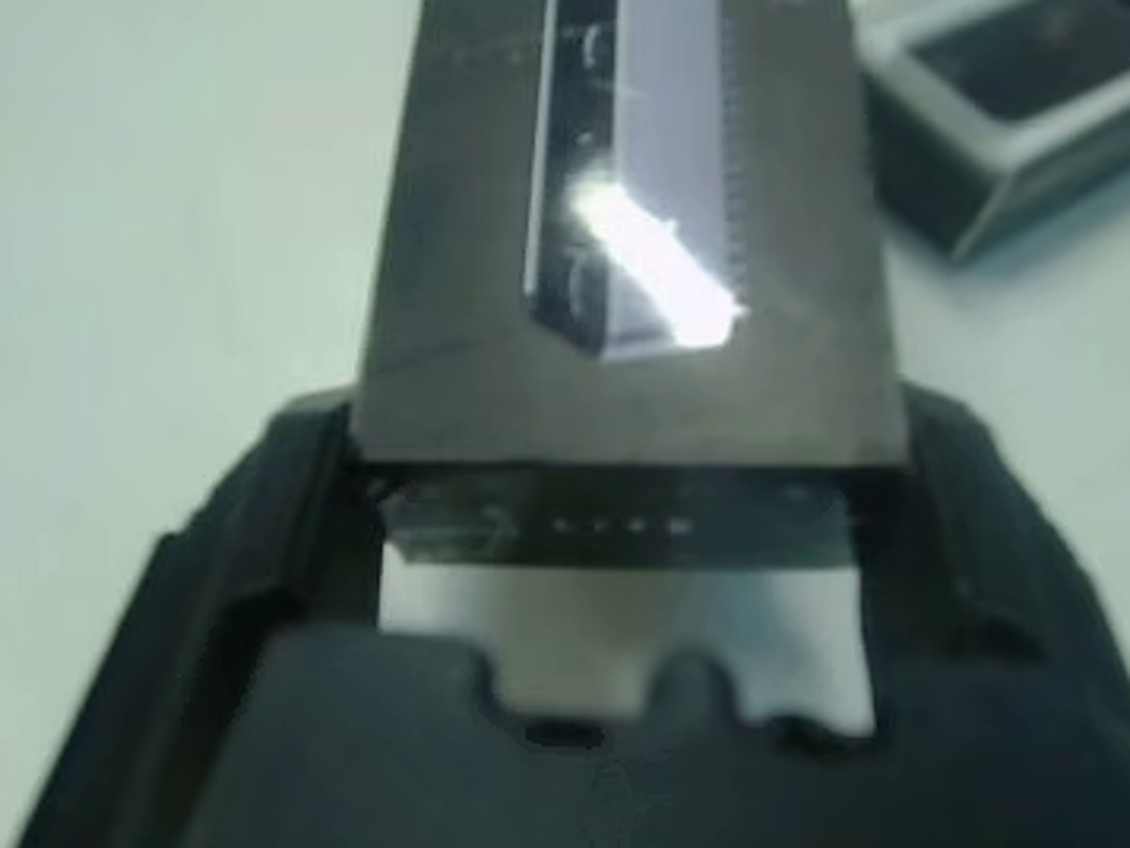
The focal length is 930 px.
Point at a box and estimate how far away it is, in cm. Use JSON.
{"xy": [631, 362], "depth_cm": 9.1}
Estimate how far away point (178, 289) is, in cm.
14.8
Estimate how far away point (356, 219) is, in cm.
16.0
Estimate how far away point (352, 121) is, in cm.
17.2
